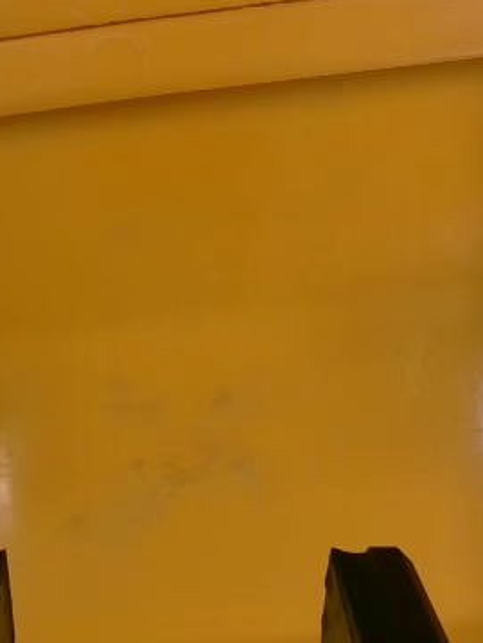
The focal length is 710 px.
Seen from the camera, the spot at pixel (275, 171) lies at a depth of twenty-one centimetres.
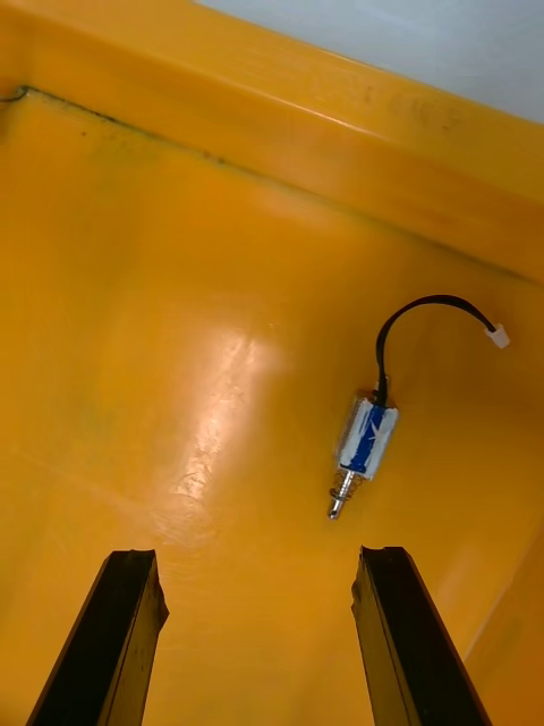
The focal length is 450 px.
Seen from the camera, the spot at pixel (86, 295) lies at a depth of nineteen centimetres.
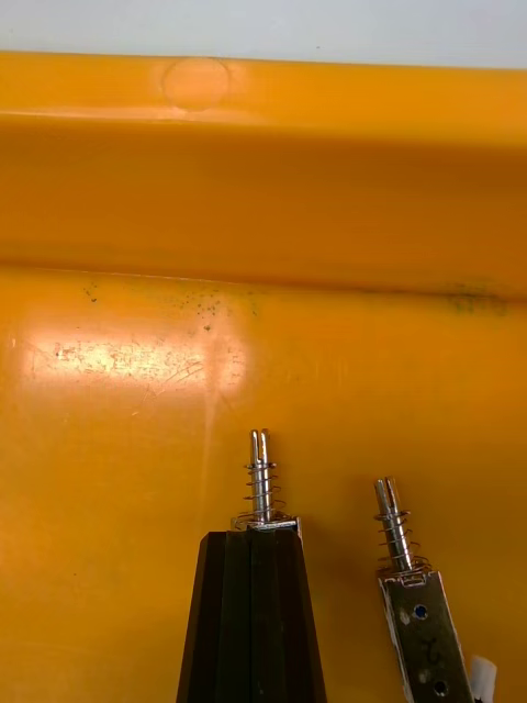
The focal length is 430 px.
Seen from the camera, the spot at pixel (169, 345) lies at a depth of thirteen centimetres.
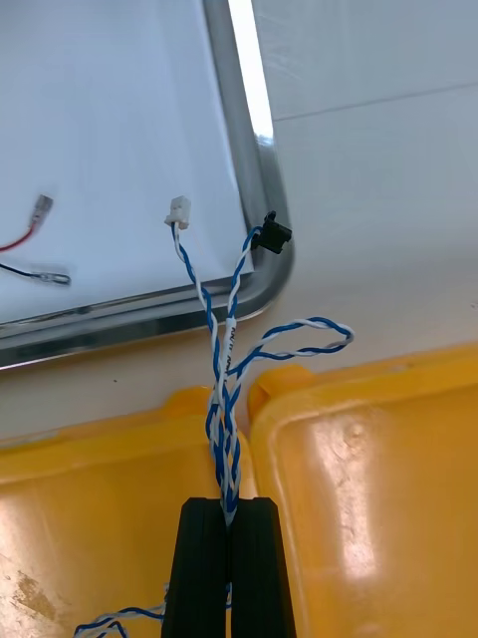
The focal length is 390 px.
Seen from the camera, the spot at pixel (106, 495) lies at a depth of twenty-seven centimetres.
